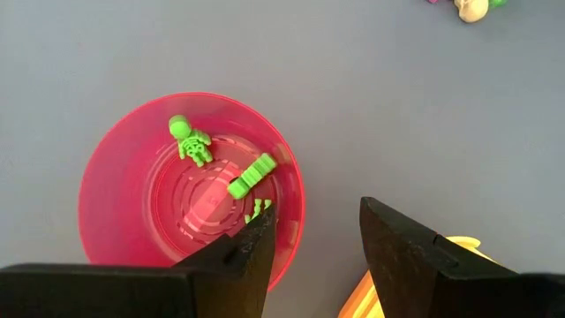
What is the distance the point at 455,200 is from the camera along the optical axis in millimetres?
188

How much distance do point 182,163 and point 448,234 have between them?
180 millimetres

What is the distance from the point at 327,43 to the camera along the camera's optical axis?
0.20 m

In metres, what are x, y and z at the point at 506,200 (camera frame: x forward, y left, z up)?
(0.188, -0.147, -0.026)

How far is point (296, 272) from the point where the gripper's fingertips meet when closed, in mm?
94

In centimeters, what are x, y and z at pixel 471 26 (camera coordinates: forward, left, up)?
(19.7, -13.0, 9.5)

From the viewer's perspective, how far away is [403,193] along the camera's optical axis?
189 millimetres

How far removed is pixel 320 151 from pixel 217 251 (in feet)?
0.45

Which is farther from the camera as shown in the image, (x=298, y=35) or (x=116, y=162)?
(x=298, y=35)

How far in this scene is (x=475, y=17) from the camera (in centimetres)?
18.8

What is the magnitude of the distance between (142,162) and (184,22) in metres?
0.10

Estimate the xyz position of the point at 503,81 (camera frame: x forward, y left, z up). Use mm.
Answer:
(194, -150, 55)

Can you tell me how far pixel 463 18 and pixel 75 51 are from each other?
271 mm

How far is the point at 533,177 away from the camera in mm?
189

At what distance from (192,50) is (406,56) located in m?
0.15

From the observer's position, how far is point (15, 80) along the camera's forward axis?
0.661 ft

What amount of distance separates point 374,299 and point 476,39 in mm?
186

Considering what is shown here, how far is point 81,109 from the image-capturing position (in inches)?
7.82

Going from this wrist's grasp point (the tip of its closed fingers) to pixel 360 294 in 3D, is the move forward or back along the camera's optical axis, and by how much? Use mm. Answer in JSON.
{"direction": "forward", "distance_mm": 52}

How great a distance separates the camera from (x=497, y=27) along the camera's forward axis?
0.20m

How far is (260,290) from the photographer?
0.08 m

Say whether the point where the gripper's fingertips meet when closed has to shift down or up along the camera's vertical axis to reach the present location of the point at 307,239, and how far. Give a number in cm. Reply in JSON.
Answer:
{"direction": "down", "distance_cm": 3.2}

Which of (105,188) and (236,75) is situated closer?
(105,188)

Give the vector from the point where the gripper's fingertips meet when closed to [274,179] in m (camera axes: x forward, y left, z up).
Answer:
(0.072, 0.017, 0.008)
